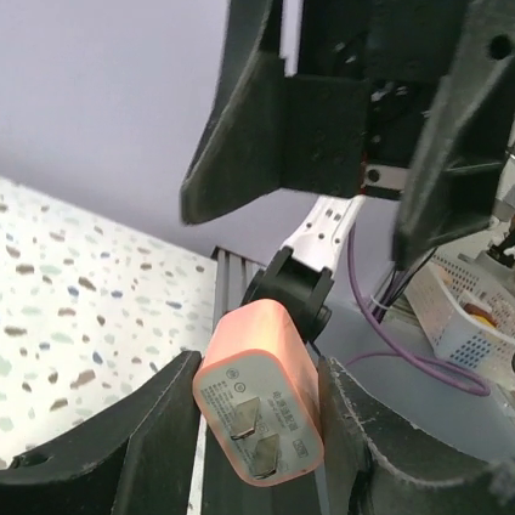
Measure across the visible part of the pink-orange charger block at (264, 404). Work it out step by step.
True span ~ 5.6 cm
Edge pixels: (224, 314), (296, 476)
Span in pixels = sqrt((296 - 224)**2 + (476 - 314)**2) = 177 px
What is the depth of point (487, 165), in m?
0.177
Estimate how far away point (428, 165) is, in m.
0.138
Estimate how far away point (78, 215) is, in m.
0.689
